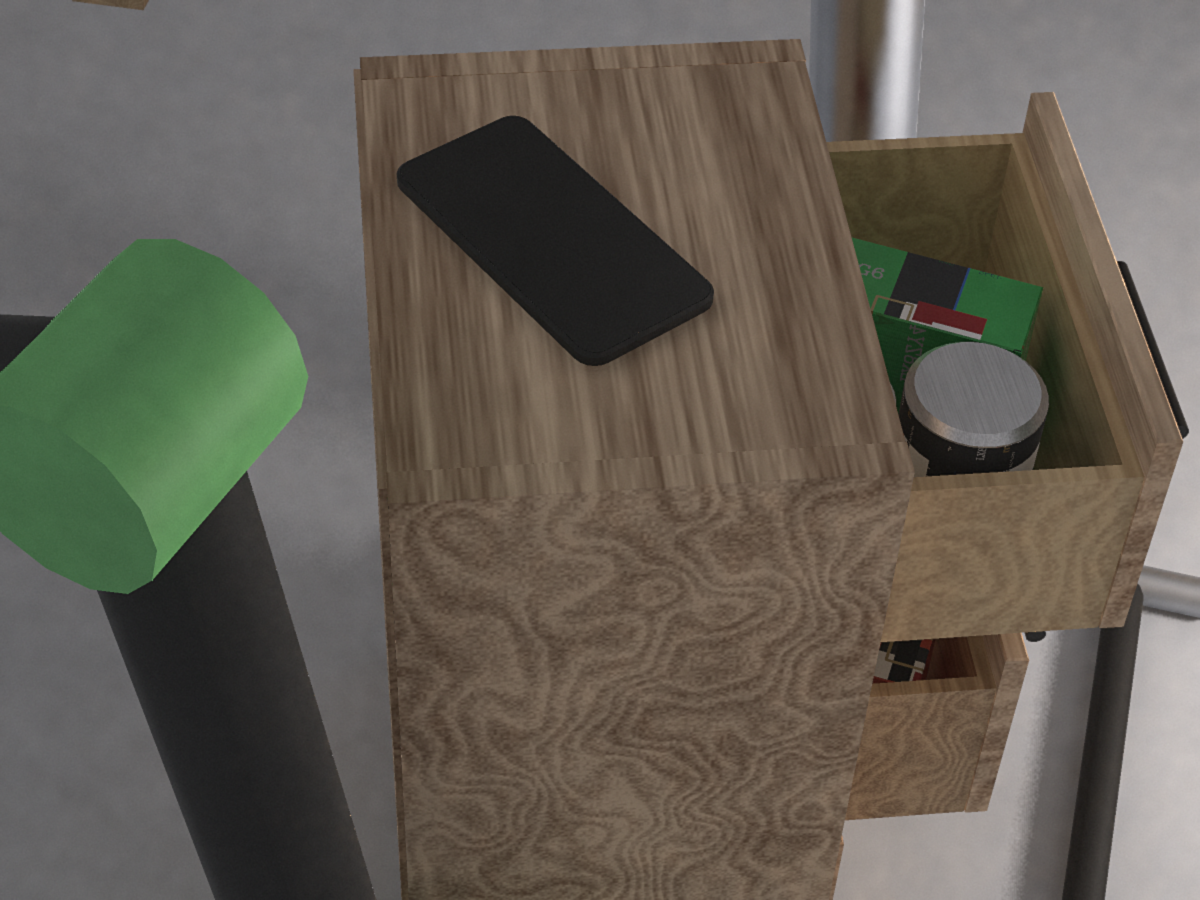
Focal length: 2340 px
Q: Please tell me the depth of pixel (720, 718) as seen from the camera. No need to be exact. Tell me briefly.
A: The image puts pixel (720, 718) at a depth of 1.1 m.
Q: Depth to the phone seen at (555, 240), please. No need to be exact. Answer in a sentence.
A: From where the picture was taken, the phone seen at (555, 240) is about 1.1 m away.
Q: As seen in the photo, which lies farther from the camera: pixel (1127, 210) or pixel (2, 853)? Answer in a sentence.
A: As for pixel (1127, 210) and pixel (2, 853), the farther away is pixel (1127, 210).
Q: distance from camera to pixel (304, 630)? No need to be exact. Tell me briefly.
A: From the lens, pixel (304, 630) is about 1.5 m away.
